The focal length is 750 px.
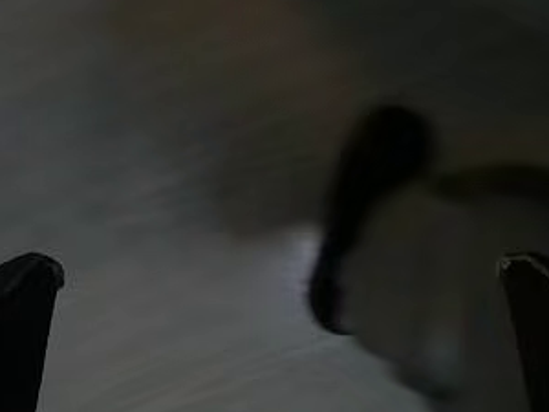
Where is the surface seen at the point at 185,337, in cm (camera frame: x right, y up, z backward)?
(-7.5, -11.1, -63.0)

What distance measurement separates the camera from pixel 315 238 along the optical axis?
609 millimetres

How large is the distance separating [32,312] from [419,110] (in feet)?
1.703

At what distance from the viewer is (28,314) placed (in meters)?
0.095

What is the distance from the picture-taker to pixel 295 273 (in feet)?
2.007

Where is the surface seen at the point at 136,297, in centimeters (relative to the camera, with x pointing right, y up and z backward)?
(-11.7, -7.7, -62.6)

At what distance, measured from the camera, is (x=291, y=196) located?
600 millimetres

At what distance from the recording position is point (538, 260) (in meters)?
0.107

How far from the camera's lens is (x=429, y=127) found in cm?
59.0

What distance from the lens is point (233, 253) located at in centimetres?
61.3

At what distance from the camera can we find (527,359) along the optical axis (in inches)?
4.18

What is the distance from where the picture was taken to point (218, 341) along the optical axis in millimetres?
629

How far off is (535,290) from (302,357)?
532 millimetres

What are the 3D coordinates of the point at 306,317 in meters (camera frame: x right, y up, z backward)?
(0.026, -0.092, -0.618)
